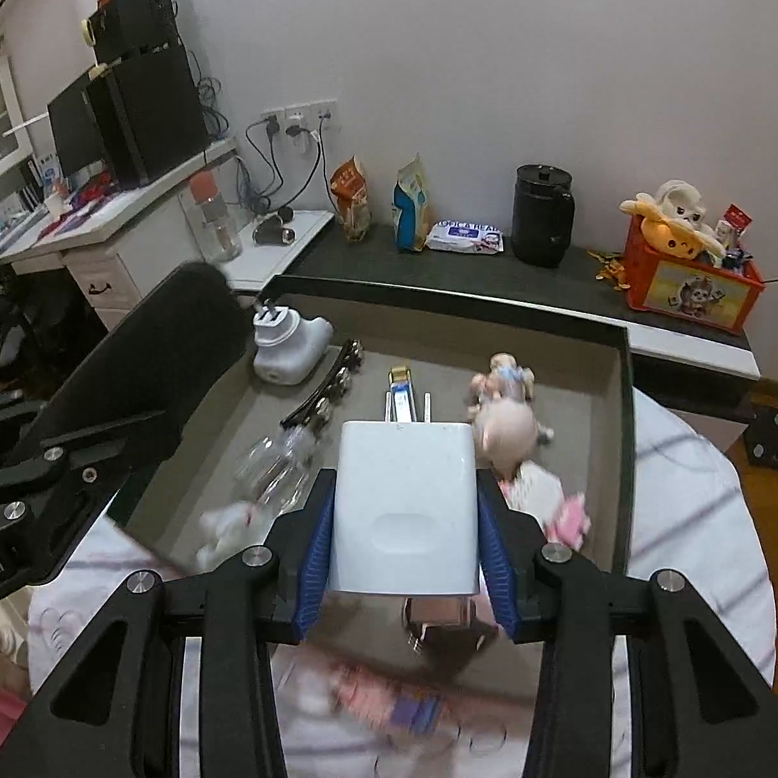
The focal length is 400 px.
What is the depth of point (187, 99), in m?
0.787
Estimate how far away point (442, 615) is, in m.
0.149
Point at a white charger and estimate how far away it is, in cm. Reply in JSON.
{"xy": [408, 501], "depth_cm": 10.1}
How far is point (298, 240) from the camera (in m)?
1.023
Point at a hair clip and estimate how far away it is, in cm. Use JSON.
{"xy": [328, 395], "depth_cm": 28.7}
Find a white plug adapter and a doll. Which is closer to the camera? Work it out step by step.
White plug adapter: pixel (288, 353), depth ~ 28.7 cm
Doll: pixel (504, 417), depth ~ 22.1 cm
Comparison: 22.1 < 28.7
Answer: doll
